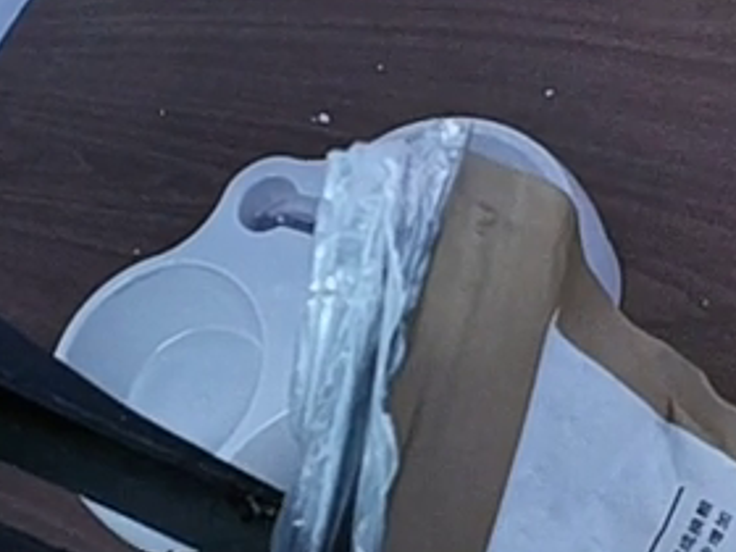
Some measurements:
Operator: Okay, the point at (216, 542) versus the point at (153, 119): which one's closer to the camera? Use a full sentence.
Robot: Of the two, the point at (216, 542) and the point at (153, 119), the one nearest the camera is the point at (216, 542).
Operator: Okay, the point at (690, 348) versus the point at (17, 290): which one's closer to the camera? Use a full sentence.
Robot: Of the two, the point at (690, 348) and the point at (17, 290), the one nearest the camera is the point at (690, 348).
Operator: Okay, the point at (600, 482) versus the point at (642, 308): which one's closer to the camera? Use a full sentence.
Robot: Of the two, the point at (600, 482) and the point at (642, 308), the one nearest the camera is the point at (600, 482).
